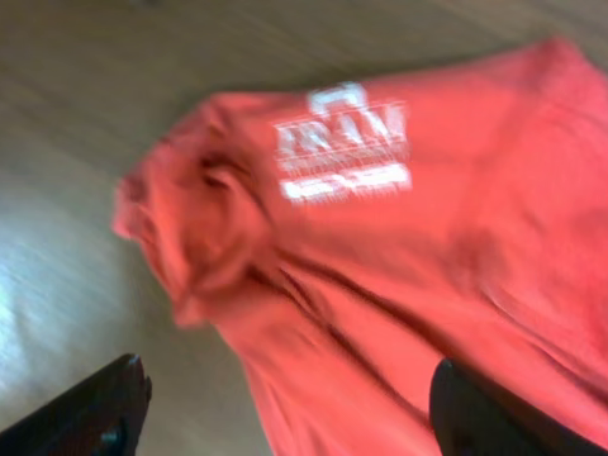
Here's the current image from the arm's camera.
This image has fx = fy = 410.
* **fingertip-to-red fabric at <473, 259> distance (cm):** 29.1
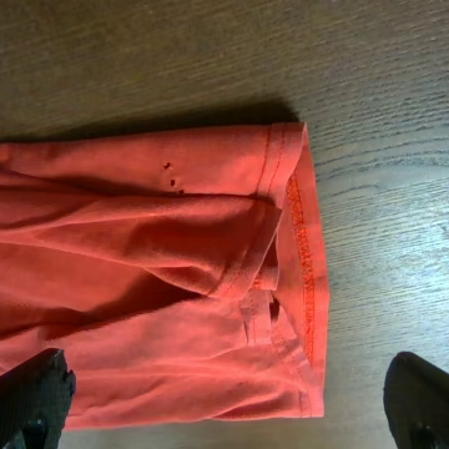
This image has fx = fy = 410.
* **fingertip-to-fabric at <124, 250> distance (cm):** 12.2
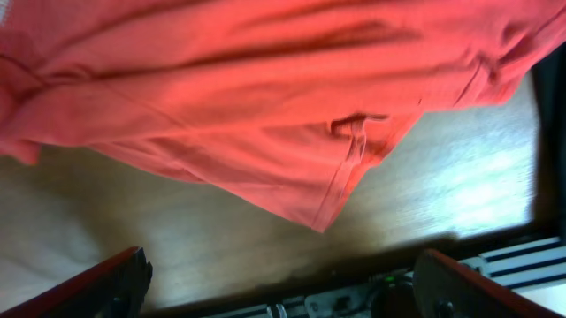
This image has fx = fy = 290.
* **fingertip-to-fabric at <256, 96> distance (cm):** 22.9
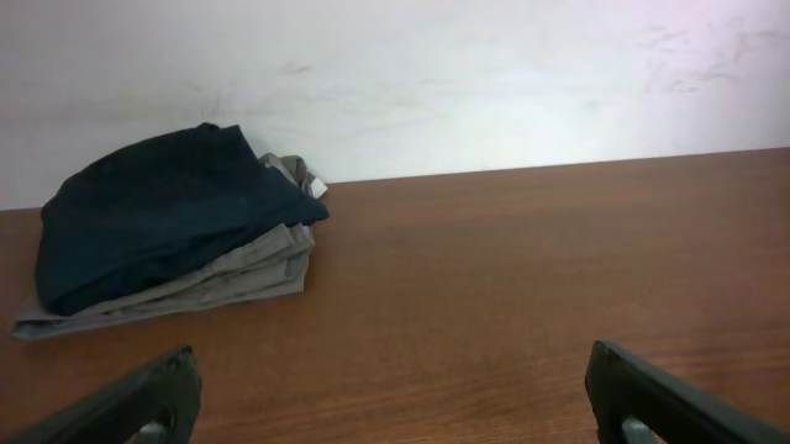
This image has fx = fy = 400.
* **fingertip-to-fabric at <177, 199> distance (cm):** 43.3
